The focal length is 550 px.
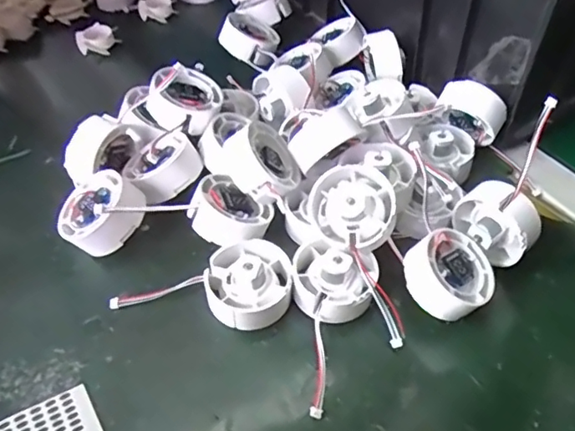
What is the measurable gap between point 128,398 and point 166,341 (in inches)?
1.59

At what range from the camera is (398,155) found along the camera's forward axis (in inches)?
15.41

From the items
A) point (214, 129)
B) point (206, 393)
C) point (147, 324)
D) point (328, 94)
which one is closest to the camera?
point (206, 393)

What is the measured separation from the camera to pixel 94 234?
1.178 ft

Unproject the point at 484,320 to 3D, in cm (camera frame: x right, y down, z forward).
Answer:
(12.7, 6.7, 34.4)

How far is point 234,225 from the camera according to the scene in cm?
35.7

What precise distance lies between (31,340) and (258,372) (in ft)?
0.463

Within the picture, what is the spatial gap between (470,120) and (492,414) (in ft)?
0.744

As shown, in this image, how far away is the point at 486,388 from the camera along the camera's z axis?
309mm

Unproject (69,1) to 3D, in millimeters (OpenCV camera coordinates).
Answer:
(-237, -234, 615)

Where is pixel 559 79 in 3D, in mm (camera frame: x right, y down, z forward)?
(225, -113, 440)

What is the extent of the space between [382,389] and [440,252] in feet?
0.300

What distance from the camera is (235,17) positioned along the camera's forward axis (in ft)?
1.734

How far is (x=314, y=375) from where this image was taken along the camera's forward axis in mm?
319

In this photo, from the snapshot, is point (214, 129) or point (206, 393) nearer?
point (206, 393)

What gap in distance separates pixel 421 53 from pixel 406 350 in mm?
272

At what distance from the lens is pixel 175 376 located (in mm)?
327

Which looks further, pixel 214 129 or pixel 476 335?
pixel 214 129

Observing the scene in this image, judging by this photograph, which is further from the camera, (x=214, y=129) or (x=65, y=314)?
(x=214, y=129)

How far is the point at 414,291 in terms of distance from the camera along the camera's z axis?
1.094 feet

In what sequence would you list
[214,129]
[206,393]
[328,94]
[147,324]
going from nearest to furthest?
[206,393]
[147,324]
[214,129]
[328,94]

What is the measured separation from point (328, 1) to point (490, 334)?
1.207 feet

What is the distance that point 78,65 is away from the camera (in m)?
0.570
